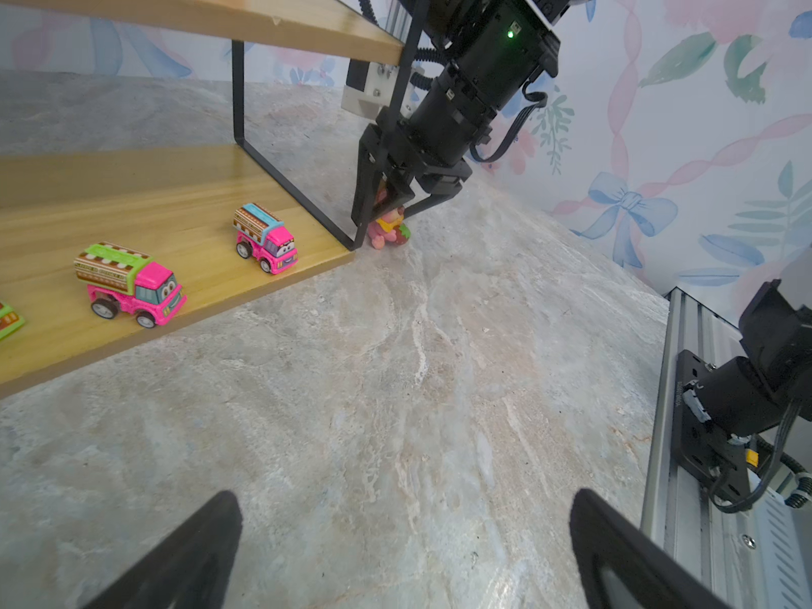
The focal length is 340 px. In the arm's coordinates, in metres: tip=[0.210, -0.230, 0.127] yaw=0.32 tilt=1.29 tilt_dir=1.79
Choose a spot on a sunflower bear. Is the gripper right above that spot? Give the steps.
Sunflower bear: at (387, 232)
Spot straight below the gripper: (328, 594)
Error right in the picture: about 0.015 m
Error up in the picture: about 0.290 m
Picture right, in the arm's axes = (cos(yaw), sin(yaw)) = (cos(0.32), sin(0.32)) = (0.949, 0.315)
Picture up, in the arm's axes = (-sin(yaw), cos(yaw)) = (-0.315, 0.949)
Move = error right * picture right + error up * picture up = 0.015 * (0.949, 0.315) + 0.290 * (-0.315, 0.949) = (-0.077, 0.280) m
Target = tip + move = (0.210, -0.230) + (-0.077, 0.280) = (0.133, 0.050) m
Length of the move = sqrt((-0.077)^2 + 0.280^2) = 0.290 m
Lined up (within 0.02 m)? 0.290 >= 0.02, so no
